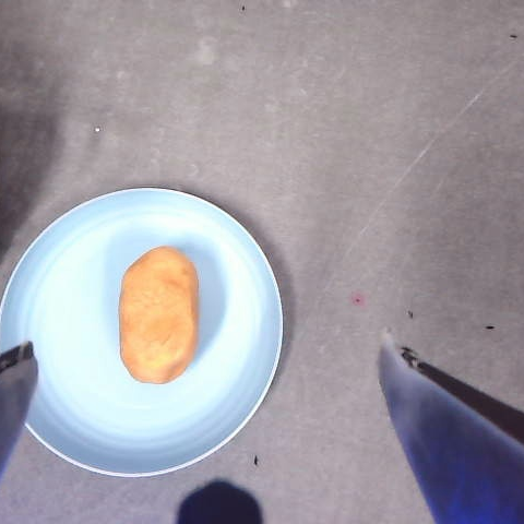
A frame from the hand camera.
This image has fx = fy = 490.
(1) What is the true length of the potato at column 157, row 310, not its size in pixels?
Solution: I make the potato at column 157, row 310 about 8.9 cm.
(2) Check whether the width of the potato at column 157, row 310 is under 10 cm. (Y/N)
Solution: Y
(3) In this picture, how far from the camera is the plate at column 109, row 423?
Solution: Approximately 34.2 cm.
